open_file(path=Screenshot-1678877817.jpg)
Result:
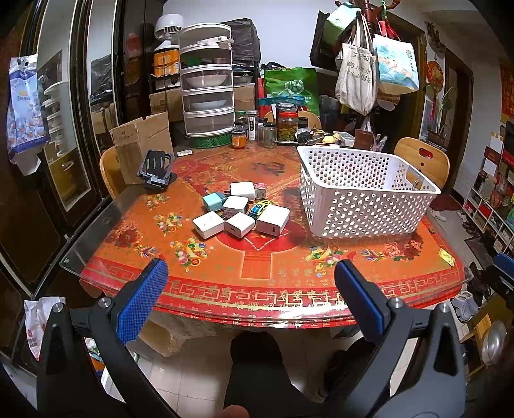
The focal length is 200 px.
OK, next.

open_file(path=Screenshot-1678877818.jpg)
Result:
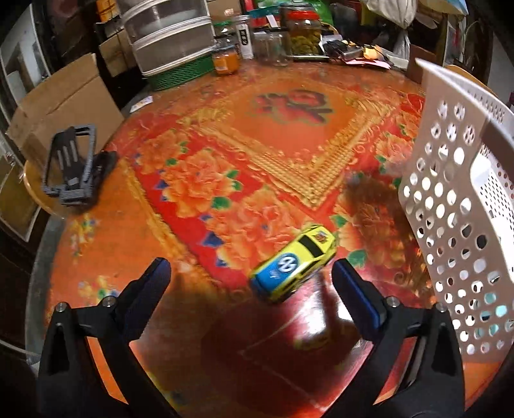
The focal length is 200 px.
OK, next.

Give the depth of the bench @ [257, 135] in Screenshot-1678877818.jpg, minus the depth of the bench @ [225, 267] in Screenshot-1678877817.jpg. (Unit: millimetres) -80 mm
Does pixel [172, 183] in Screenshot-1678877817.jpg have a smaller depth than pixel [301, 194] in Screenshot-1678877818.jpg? no
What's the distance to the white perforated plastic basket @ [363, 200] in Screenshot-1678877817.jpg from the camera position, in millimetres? ~292 mm
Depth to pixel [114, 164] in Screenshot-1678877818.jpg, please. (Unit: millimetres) ~266 mm
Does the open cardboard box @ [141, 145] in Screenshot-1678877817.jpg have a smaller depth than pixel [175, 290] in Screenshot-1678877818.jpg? no
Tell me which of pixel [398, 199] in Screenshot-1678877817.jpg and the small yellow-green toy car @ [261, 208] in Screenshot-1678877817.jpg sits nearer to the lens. pixel [398, 199] in Screenshot-1678877817.jpg
